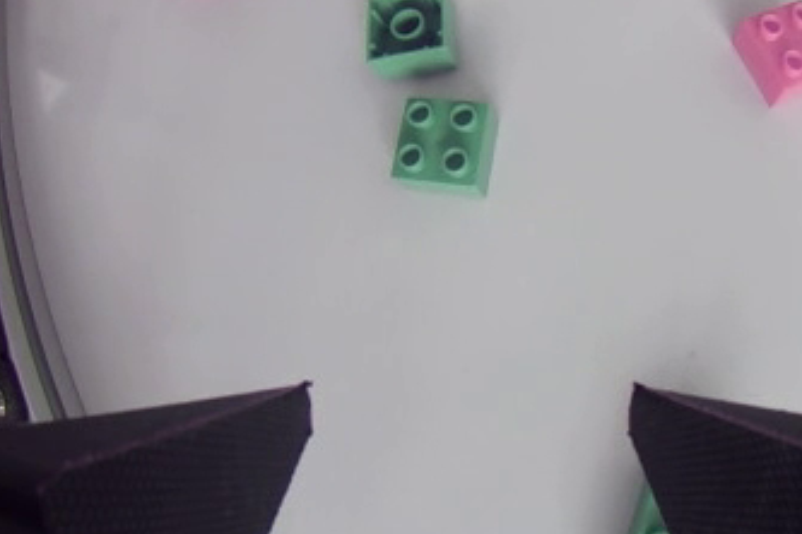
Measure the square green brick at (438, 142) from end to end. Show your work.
Actual size ≈ 3.3 cm
Opposite edges: (400, 135), (492, 152)
Size in pixels = sqrt((492 - 400)^2 + (152 - 135)^2) = 94 px
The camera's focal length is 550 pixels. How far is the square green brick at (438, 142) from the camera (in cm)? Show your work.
Distance from the camera = focal length * actual size / size in pixels = 550 * 3.3 / 94 = 19.3 cm
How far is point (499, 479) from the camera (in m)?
0.19
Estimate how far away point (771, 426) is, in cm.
6.9
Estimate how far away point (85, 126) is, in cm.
25.9
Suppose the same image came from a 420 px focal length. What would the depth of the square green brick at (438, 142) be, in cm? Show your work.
Distance from the camera = focal length * actual size / size in pixels = 420 * 3.3 / 94 = 14.7 cm
